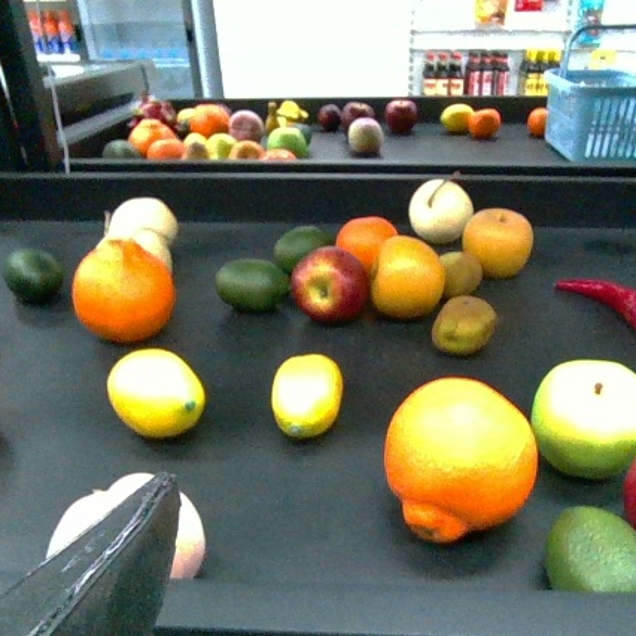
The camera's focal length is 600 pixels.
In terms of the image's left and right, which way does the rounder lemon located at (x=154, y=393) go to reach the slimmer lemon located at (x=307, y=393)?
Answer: Right.
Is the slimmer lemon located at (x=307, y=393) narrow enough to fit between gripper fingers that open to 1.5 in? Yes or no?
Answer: No.
